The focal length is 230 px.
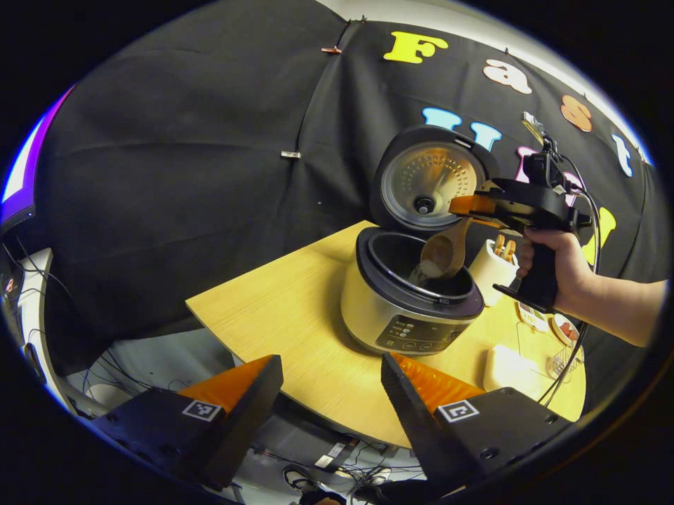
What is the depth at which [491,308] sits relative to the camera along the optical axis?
560 millimetres

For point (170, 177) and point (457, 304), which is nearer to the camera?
point (457, 304)

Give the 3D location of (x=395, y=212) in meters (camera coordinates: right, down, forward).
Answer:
(0.116, -0.089, 0.427)

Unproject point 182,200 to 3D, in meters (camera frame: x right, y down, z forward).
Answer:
(-0.496, -0.195, 0.583)

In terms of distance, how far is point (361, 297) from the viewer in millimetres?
301

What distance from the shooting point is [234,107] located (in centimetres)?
54.1

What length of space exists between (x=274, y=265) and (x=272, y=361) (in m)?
0.397

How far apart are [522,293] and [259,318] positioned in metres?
0.407

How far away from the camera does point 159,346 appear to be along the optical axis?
0.782 metres

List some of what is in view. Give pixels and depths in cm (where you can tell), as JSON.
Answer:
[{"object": "wooden spoon", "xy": [443, 254]}, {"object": "pale wooden table", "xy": [276, 316], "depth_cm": 37.0}]

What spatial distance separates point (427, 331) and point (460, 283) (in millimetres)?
152

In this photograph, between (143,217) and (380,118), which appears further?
(380,118)

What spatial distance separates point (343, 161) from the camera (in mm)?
917

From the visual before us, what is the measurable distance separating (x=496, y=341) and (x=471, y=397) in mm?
527

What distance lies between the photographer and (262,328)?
1.100 feet

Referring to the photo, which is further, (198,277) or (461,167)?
(198,277)

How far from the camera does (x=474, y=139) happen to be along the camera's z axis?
2.135ft

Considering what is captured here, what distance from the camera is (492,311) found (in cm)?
54.6
